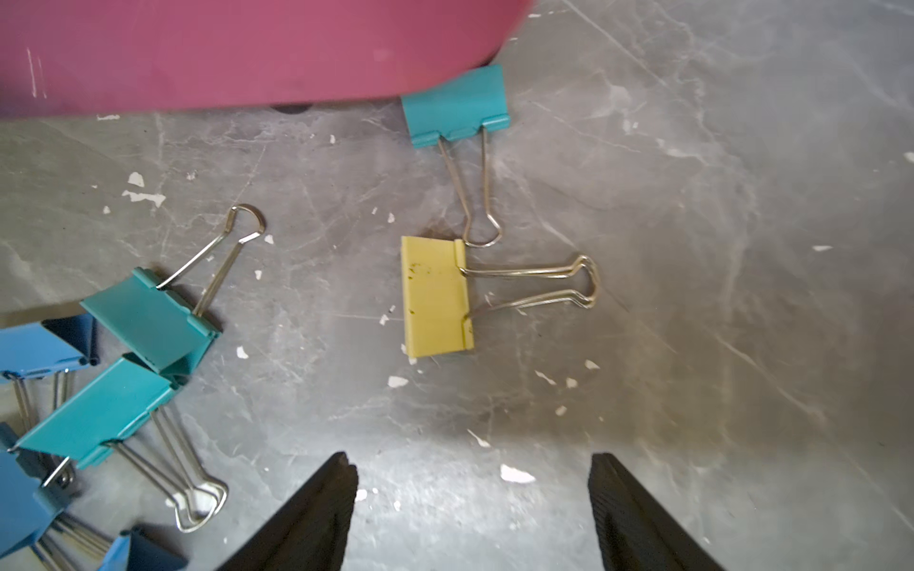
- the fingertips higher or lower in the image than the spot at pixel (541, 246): lower
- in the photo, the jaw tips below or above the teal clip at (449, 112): below
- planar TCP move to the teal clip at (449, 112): left: 0.4 in and up: 3.5 in
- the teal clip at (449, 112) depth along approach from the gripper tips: 4.6 in
